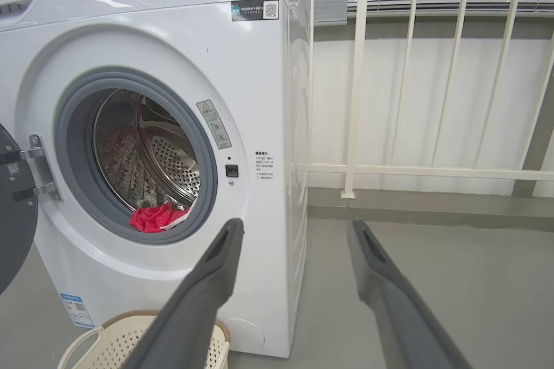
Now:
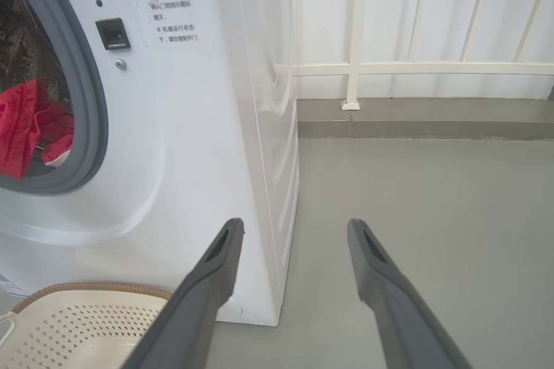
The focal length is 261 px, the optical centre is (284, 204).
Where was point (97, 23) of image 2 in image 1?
[226, 165]
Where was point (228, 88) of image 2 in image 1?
[283, 198]
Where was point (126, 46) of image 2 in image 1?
[236, 176]
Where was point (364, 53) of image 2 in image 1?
[358, 157]
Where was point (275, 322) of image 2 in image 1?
[287, 355]
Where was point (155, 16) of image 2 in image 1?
[257, 169]
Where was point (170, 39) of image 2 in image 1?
[261, 177]
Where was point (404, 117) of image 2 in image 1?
[391, 206]
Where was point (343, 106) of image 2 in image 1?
[342, 195]
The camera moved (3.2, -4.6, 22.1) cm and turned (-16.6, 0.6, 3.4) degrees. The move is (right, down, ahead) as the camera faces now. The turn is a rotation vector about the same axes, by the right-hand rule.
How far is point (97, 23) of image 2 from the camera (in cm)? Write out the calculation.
Same point in image 1: (226, 165)
Lens distortion: too large to triangulate
Depth by eye ≈ 20.0 cm
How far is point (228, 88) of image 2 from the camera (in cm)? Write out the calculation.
Same point in image 1: (283, 198)
Lens distortion: small
Without the rotation = (283, 198) rotated by (16.6, -0.6, -3.4) degrees = (277, 120)
Disparity in x = 277 - 228 = 49 px
Pixels from centre = 277 - 284 = -7 px
Depth = (focal length * move right - pixels from centre * move ahead) / disparity = (261 * 3.2 - (-7) * 22.1) / 49 = (835.2 - (-154.7)) / 49 = 989.9 / 49 = 20.2 cm
